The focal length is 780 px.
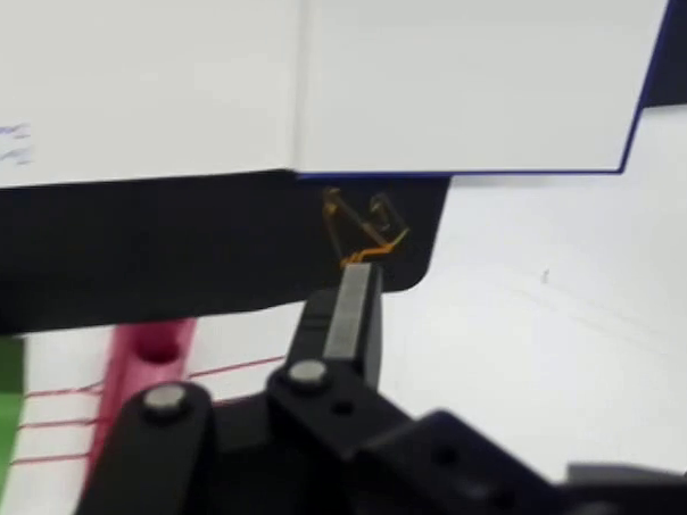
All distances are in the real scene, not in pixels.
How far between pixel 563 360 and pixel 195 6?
40.6 centimetres

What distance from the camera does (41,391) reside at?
45.8 centimetres

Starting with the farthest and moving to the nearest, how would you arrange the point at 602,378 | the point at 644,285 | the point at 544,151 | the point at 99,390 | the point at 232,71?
the point at 602,378
the point at 644,285
the point at 99,390
the point at 544,151
the point at 232,71

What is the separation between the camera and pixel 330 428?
4.14 inches

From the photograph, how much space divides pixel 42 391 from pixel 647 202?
398mm

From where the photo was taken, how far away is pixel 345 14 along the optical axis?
0.33 metres

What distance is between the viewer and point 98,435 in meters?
0.49

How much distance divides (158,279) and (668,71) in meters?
0.30

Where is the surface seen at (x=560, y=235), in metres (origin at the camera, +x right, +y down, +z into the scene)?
(0.146, -0.014, 0.512)

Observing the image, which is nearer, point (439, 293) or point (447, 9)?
point (447, 9)

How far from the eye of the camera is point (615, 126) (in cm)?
40.5

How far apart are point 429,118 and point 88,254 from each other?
0.602 feet

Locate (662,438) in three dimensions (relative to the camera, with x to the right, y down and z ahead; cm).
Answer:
(30.1, 17.1, 71.7)

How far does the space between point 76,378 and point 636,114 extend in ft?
1.12

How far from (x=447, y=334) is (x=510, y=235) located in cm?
8.4

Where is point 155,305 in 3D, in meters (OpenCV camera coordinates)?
(-0.100, 0.025, 0.439)

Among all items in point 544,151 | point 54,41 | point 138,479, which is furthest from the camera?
point 544,151

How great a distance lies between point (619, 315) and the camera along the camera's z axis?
584 millimetres

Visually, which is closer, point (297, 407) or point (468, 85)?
point (297, 407)

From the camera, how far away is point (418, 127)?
374 millimetres

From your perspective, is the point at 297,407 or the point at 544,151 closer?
the point at 297,407

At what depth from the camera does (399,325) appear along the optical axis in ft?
1.68

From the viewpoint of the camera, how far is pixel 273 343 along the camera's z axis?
1.601ft
